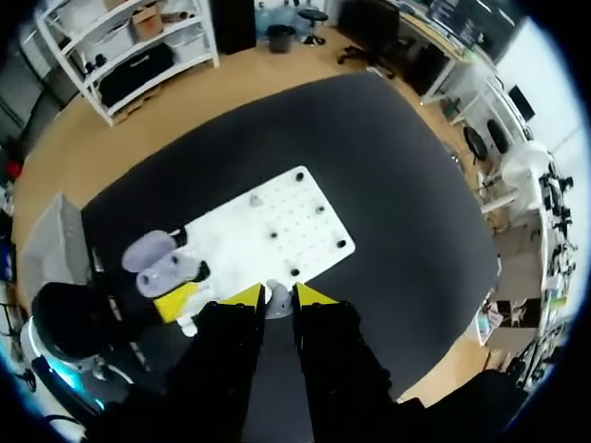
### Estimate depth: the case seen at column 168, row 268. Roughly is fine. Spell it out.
one hundred twenty-five millimetres

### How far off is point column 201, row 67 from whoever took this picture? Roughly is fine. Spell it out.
one thousand three hundred fifty-two millimetres

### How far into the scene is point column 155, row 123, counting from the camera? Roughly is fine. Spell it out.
one thousand one hundred fifty-nine millimetres

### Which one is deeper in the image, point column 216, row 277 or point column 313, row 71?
point column 313, row 71

